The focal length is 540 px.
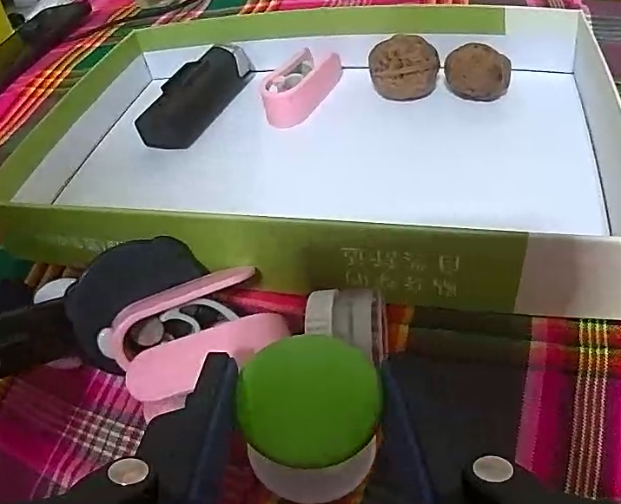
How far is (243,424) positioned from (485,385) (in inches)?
2.68

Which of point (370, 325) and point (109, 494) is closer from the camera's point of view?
point (109, 494)

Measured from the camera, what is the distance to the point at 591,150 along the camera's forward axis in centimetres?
19.2

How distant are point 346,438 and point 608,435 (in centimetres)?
7.4

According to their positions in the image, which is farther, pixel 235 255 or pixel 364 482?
pixel 235 255

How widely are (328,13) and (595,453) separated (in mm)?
218

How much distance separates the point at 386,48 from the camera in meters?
0.221

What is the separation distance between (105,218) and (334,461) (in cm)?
10.8

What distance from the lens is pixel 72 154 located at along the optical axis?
24.1 cm

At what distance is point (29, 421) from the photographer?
0.515ft

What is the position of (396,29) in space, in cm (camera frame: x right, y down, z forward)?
(4.1, -10.6, 23.8)

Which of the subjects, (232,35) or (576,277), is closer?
(576,277)

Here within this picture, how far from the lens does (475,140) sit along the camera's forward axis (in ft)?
0.681

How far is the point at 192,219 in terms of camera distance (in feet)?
0.506

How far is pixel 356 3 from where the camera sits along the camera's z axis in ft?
1.056

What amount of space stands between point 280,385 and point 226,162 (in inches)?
5.27

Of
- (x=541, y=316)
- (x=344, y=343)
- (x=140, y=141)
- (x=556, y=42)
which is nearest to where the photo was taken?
(x=344, y=343)

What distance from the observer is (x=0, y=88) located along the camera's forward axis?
0.350 meters

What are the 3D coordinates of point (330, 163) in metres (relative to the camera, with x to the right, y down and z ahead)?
(0.008, -0.036, 0.214)

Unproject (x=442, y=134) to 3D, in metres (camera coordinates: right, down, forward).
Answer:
(0.055, -0.049, 0.215)

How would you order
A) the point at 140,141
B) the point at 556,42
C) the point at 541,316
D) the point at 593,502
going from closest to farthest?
the point at 593,502 → the point at 541,316 → the point at 556,42 → the point at 140,141

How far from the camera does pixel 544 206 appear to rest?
177 millimetres

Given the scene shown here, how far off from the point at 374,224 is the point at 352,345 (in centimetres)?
3.2
